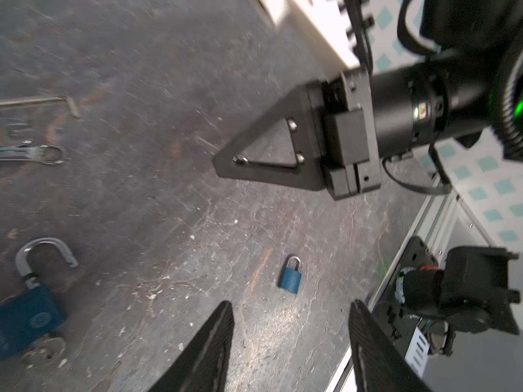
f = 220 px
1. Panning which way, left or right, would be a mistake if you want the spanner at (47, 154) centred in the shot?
Right
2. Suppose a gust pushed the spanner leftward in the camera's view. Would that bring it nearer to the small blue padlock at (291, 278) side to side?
No
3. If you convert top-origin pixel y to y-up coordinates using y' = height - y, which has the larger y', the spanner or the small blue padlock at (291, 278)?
The spanner
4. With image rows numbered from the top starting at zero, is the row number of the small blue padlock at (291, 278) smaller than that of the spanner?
No
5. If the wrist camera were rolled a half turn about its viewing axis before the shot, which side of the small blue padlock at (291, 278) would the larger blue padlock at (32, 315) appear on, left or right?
Right
